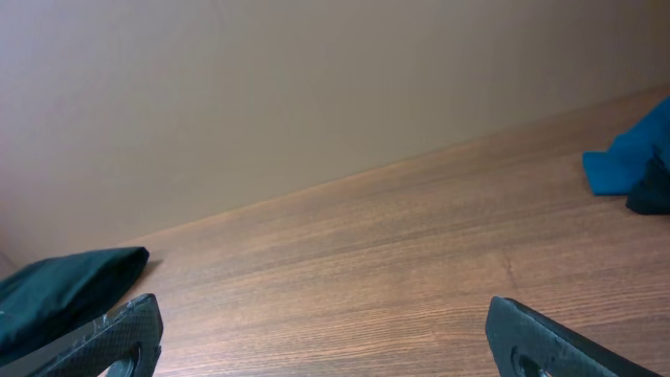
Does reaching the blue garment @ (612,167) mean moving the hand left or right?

right

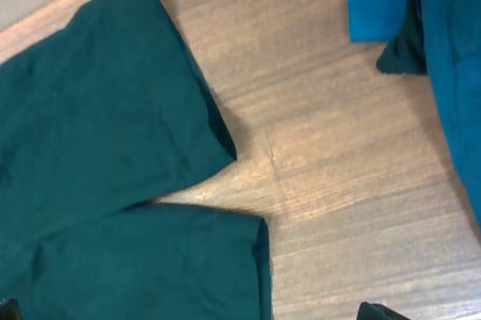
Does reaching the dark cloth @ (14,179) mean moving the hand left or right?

left

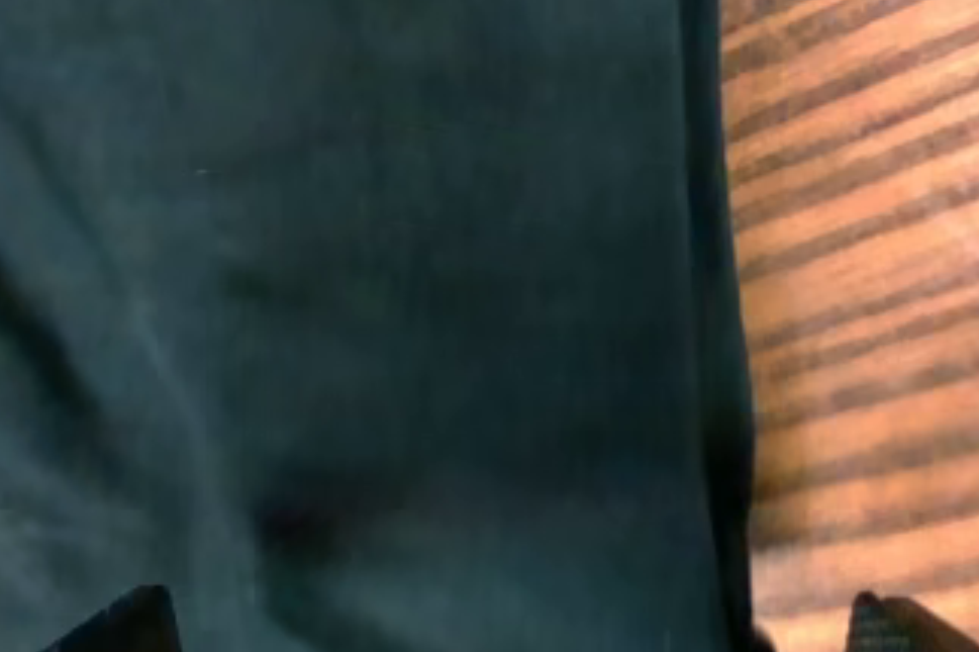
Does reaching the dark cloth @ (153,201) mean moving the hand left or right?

left

